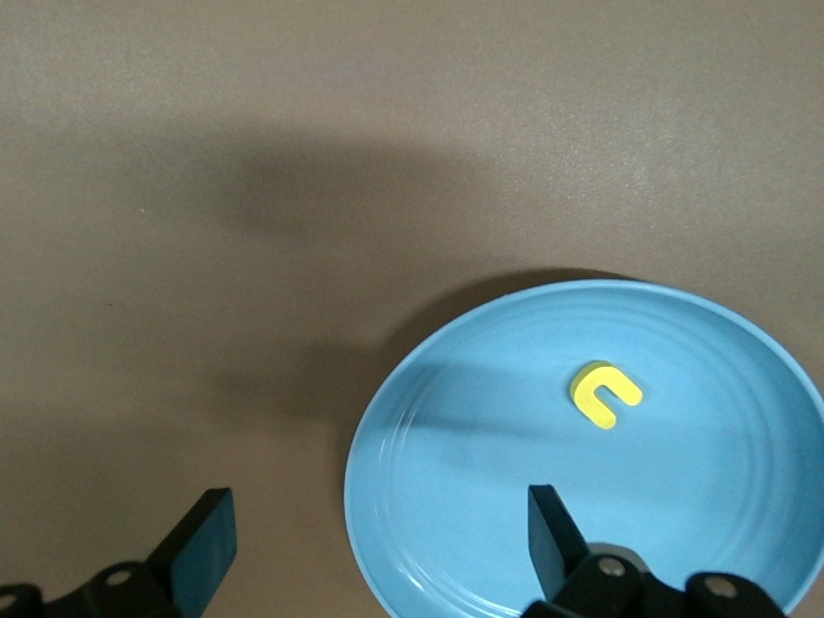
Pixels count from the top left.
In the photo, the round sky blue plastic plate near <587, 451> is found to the right of the gripper.
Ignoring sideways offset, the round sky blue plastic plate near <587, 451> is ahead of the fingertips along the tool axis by 5 cm.
